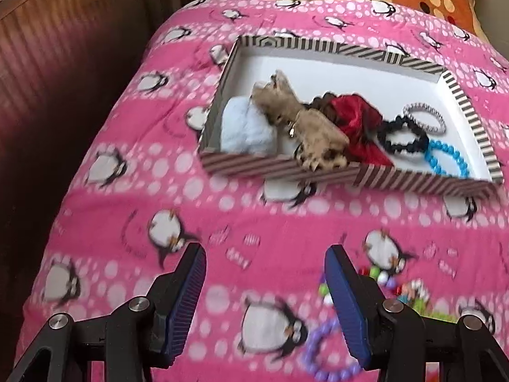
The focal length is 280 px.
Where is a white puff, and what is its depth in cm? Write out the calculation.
Pixel: (243, 130)
Edges: (220, 123), (275, 127)
Span in the image = sqrt((275 - 220)^2 + (127 - 123)^2) = 55 px
Actual span: about 5.0 cm
Depth = focal length * actual span / span in the image = 280 * 5.0 / 55 = 25.5 cm
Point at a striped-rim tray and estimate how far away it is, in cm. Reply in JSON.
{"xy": [420, 183], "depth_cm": 24.6}
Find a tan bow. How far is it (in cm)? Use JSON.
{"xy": [305, 123], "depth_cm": 24.7}
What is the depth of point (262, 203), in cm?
25.5
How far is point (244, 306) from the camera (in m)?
0.202
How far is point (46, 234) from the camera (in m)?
0.338
